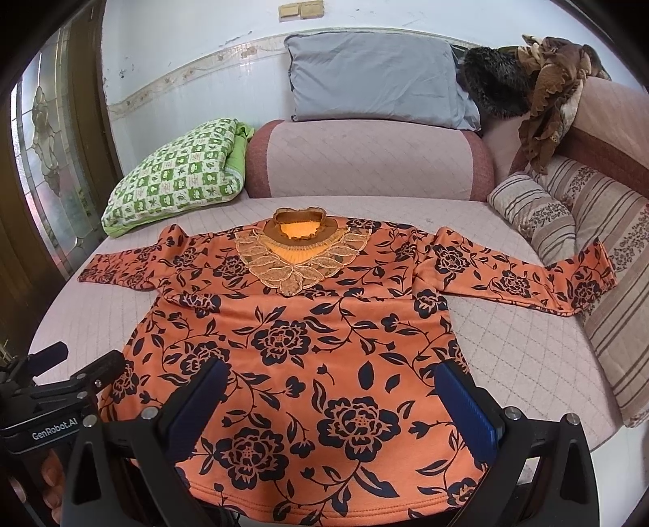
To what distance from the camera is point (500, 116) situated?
1.900 ft

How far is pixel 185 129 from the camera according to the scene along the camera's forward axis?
841mm

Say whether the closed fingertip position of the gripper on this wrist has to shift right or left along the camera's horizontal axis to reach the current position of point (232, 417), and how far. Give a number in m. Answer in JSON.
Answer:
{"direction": "left", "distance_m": 0.104}

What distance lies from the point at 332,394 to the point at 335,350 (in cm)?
5.8

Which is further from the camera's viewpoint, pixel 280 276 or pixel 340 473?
pixel 280 276

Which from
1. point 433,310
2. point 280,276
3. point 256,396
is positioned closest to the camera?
point 256,396

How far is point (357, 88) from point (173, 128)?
33.54 inches

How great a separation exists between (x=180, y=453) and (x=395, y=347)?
0.849 ft

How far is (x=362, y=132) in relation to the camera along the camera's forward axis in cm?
64.0

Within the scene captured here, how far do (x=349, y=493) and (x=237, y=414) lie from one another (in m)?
0.138

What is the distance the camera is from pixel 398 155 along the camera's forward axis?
63.0cm

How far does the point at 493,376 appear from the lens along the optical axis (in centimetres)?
24.5

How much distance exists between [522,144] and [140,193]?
46.82 inches

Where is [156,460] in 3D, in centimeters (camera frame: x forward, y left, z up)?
(4.4, 4.8, -4.9)

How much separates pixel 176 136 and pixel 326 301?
3.767 feet

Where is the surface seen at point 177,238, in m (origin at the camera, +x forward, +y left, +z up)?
(0.461, 0.326, 0.099)

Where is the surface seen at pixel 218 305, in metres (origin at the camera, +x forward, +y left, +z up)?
(0.328, 0.156, -0.030)

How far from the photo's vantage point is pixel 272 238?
48.8 cm

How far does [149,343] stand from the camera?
287 millimetres

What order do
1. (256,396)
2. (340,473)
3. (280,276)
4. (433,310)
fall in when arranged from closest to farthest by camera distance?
(340,473)
(256,396)
(433,310)
(280,276)

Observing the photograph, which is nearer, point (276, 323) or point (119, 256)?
point (276, 323)

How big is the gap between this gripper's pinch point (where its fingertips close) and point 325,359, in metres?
0.156

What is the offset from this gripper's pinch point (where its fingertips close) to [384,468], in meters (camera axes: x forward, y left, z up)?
(0.052, -0.049, -0.132)

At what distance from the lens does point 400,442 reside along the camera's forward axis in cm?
19.9

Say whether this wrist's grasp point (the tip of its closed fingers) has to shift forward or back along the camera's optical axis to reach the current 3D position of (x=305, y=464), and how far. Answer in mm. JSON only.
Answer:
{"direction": "forward", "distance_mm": 59}

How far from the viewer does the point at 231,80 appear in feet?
2.296

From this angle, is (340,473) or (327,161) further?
(327,161)
